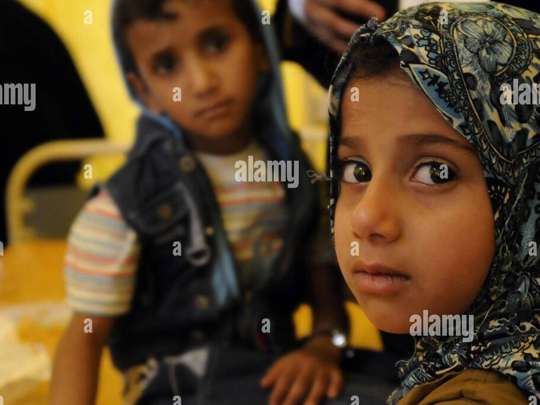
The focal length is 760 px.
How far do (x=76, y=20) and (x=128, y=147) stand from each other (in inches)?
8.3

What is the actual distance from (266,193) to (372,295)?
0.37m

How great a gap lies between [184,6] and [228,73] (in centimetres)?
9

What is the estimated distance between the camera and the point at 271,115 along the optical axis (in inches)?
36.4

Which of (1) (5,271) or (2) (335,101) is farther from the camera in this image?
(1) (5,271)

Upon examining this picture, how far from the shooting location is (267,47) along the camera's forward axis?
0.90 m

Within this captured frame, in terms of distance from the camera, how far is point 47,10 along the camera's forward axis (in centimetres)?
107

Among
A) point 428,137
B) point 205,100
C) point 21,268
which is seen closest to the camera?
point 428,137

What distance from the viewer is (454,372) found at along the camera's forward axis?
56cm

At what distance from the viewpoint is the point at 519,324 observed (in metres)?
0.54

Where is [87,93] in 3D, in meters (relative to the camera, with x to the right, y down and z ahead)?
(-0.26, -0.16, 1.08)

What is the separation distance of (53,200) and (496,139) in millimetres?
904

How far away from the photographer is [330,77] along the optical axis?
646 millimetres

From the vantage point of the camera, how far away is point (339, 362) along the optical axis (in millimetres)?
914

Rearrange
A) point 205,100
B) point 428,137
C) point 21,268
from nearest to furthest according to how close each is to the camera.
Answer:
point 428,137 < point 205,100 < point 21,268

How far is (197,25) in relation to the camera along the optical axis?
0.87 m

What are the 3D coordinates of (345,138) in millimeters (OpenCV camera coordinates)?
(59, -50, 592)

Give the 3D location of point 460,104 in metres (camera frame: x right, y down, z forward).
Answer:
(0.13, -0.07, 0.52)

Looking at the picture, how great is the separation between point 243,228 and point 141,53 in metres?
0.24

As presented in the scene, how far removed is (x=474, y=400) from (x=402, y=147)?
183 mm

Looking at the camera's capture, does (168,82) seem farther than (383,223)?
Yes

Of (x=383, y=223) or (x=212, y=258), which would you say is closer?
(x=383, y=223)

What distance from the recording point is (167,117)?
2.97 feet
